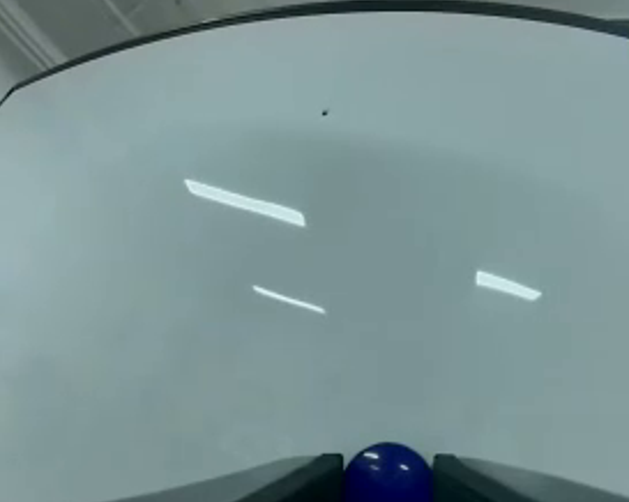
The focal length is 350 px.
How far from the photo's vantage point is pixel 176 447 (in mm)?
108

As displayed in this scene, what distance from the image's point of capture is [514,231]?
4.44 inches

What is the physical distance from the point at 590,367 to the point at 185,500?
0.383 feet

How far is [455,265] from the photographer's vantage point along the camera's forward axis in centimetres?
11.3

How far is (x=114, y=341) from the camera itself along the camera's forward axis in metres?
0.141

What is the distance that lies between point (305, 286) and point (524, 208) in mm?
88

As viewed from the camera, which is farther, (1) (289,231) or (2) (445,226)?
(1) (289,231)

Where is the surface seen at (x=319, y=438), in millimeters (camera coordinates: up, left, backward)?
(-56, 0, -96)

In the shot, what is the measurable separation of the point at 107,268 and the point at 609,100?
27.1 centimetres

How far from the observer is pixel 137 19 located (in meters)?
2.477

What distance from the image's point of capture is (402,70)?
18.7cm

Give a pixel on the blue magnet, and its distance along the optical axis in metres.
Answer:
(388,493), 0.089 metres

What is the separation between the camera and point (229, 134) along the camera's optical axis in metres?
0.195

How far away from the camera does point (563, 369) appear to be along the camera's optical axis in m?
0.083

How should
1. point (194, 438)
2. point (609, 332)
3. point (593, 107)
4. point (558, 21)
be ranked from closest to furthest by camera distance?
point (609, 332), point (194, 438), point (593, 107), point (558, 21)

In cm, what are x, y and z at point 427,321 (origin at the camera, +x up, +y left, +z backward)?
(-2.3, -3.6, -10.6)

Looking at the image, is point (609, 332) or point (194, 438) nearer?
point (609, 332)

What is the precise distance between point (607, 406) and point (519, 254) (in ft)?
0.192
